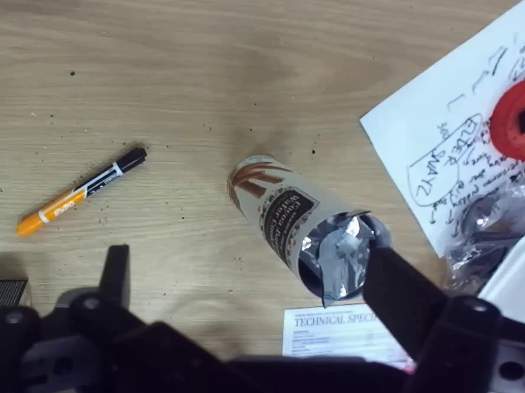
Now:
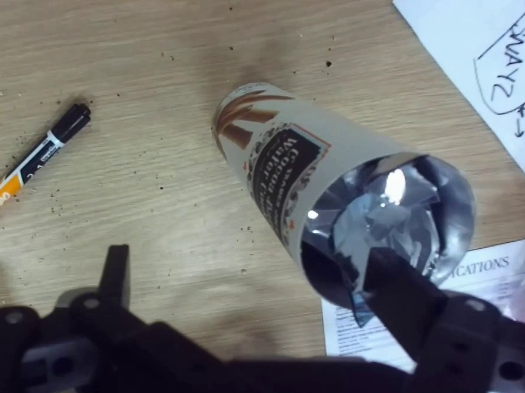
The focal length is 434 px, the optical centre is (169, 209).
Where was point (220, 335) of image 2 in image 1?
[203, 341]
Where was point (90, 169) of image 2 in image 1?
[134, 195]
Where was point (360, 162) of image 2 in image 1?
[336, 212]
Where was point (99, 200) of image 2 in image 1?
[136, 219]
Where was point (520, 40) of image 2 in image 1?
[437, 159]
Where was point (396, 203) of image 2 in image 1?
[352, 237]
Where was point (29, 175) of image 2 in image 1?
[92, 191]
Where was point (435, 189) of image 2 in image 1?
[373, 232]
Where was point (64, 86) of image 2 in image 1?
[131, 133]
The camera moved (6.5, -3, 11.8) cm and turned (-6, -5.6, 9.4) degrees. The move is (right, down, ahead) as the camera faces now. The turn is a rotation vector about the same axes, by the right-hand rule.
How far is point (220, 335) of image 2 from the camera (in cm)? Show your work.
Same point in image 1: (203, 341)
Lens distortion: small
Corrected for the turn = (203, 341) rotated by (6, 5.6, -9.4) degrees = (262, 284)
Shift in y = 284 - 335 = -51 px
Pixels from centre = 284 - 209 = 75 px
Depth = (focal length * move down - pixels from centre * move ahead) / shift = (434 * (-3) - 75 * 11.8) / (-51) = (-1302 - 885) / (-51) = -2187 / (-51) = 42.9 cm
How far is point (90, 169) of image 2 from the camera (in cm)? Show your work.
Same point in image 1: (134, 195)
Lens distortion: small
Corrected for the turn = (134, 195) rotated by (6, 5.6, -9.4) degrees = (171, 152)
Shift in x = 171 - 90 = 81 px
Pixels from centre = 171 - 169 = 2 px
Depth = (focal length * move right - pixels from centre * move ahead) / shift = (434 * 6.5 - 2 * 11.8) / 81 = (2821 - 23.6) / 81 = 2797.4 / 81 = 34.5 cm
